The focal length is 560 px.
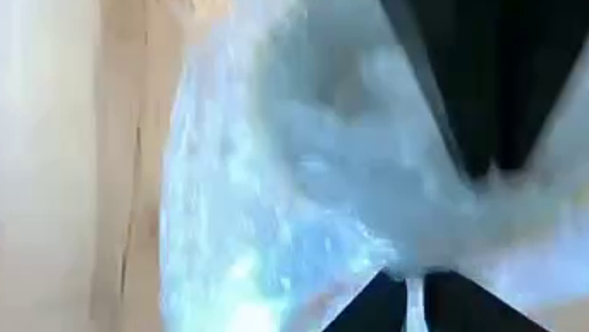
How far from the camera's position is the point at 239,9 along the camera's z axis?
0.303 meters

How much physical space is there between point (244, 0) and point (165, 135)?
0.294 ft

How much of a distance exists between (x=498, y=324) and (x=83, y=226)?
0.209m

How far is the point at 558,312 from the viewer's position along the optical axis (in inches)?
7.85

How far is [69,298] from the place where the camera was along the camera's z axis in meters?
0.231

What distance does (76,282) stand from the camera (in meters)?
0.235

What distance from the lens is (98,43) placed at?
0.301m

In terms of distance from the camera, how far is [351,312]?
8.2 cm

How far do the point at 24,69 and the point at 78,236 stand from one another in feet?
0.339

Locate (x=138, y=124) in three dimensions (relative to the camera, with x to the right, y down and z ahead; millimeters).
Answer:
(-71, -19, 272)

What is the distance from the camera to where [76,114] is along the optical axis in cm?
28.0

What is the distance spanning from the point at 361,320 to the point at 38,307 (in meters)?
0.192

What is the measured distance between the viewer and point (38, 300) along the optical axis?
23.3cm

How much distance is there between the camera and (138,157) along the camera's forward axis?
262 millimetres

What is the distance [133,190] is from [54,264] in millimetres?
43

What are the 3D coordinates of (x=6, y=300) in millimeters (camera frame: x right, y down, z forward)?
(-114, 54, 235)

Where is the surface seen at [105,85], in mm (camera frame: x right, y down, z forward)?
(-90, -39, 287)
